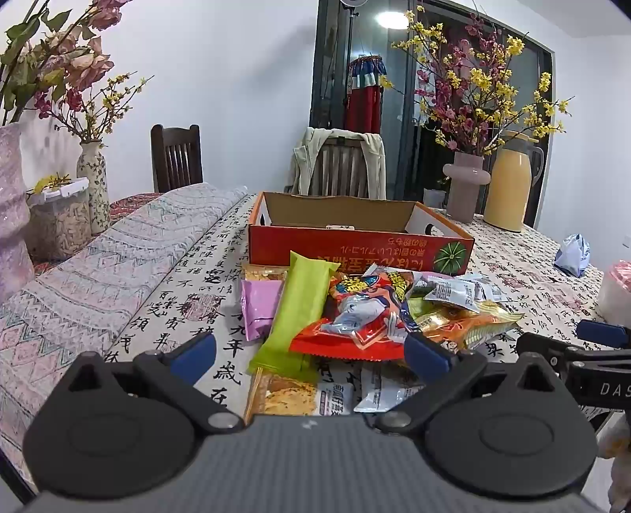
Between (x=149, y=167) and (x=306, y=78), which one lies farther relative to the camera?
(x=306, y=78)

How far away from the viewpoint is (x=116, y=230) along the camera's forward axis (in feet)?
1.49

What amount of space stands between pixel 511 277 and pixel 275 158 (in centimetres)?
183.4

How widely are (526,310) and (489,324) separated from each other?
16.9 cm

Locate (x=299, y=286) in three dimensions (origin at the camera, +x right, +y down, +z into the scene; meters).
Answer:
(-0.011, 0.023, 0.274)

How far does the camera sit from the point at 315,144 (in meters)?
1.48

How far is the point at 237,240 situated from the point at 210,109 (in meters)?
1.23

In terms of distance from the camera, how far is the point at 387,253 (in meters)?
0.38

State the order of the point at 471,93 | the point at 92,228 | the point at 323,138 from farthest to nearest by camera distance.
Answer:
the point at 323,138, the point at 471,93, the point at 92,228

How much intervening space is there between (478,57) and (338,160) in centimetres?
99.7

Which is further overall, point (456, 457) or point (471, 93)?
point (471, 93)

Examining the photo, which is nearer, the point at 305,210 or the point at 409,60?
the point at 305,210

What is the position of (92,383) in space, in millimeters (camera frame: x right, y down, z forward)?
(-72, 40, 71)

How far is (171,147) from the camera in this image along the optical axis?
1005mm

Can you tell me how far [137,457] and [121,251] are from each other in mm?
455

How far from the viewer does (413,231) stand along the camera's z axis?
572mm

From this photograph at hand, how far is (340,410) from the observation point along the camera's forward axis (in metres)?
0.20

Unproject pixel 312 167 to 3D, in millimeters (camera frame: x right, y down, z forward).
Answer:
(5, -502, 1518)

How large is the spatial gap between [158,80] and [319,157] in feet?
3.07

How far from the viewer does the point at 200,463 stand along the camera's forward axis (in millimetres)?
43

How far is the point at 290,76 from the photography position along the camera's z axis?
5.885ft

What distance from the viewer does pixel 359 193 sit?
1.58 m

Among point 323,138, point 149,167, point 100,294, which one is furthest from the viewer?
point 323,138
